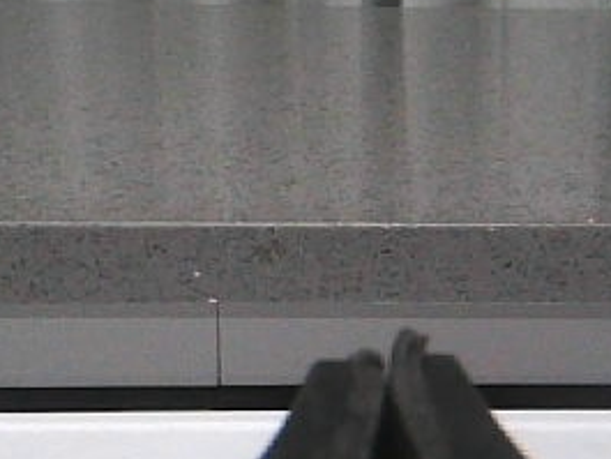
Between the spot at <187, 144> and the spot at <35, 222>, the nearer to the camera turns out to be the spot at <35, 222>.
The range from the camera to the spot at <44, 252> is 513 mm.
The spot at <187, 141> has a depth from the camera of 634 mm.
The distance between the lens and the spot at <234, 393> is 547 mm.
